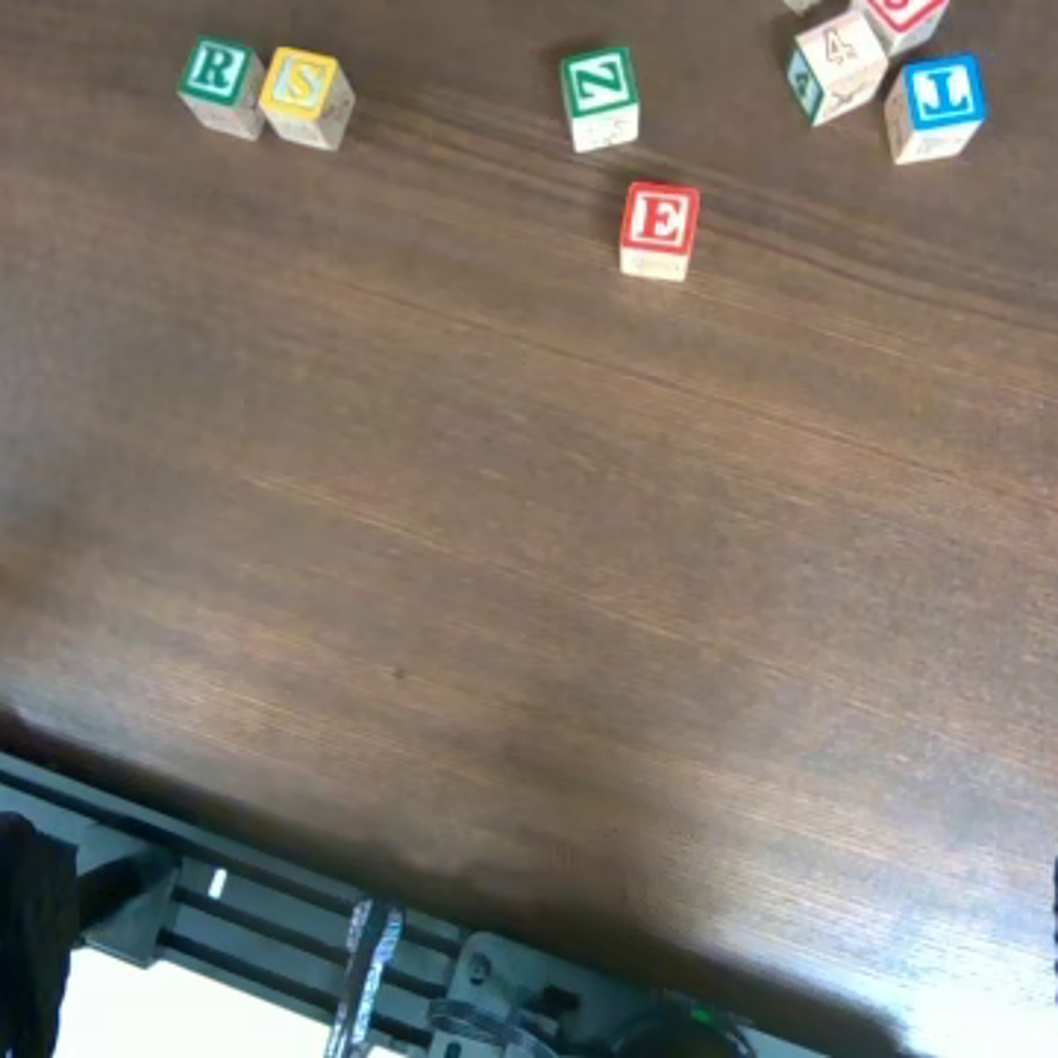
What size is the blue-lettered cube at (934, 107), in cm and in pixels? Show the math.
Real span: about 3.9 cm
Edge pixels: (927, 63), (943, 156)
Apparent span = sqrt((943 - 927)^2 + (156 - 63)^2) = 94 px
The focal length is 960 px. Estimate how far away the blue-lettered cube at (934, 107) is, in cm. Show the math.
Depth = focal length * real span / apparent span = 960 * 3.9 / 94 = 39.8 cm
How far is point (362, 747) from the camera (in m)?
0.432
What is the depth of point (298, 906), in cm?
41.2
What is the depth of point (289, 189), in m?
0.465
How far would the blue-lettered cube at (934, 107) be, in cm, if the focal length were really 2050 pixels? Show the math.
Depth = focal length * real span / apparent span = 2050 * 3.9 / 94 = 85.1 cm
